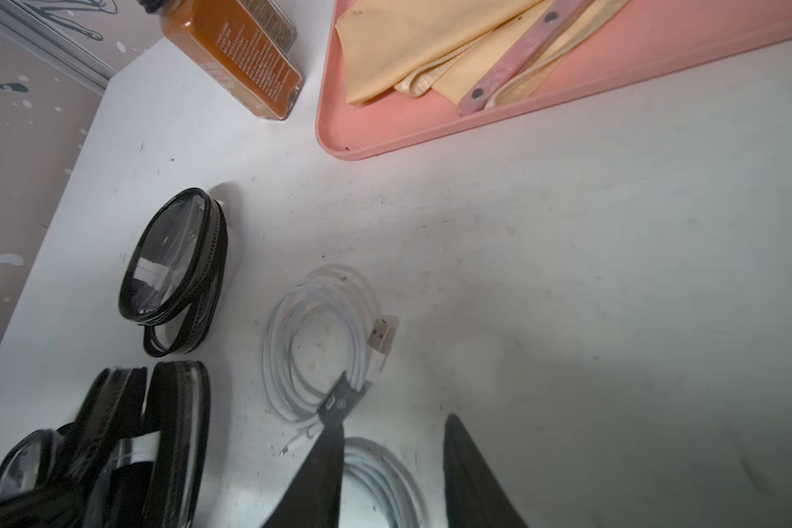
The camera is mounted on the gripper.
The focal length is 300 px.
(1) Along the line the hand is pointing, how far ahead of the fingertips does the pink tray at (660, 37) lie?
Solution: Around 9.7 cm.
(2) can u tell if the pink tray is left or right of gripper
Solution: Right.
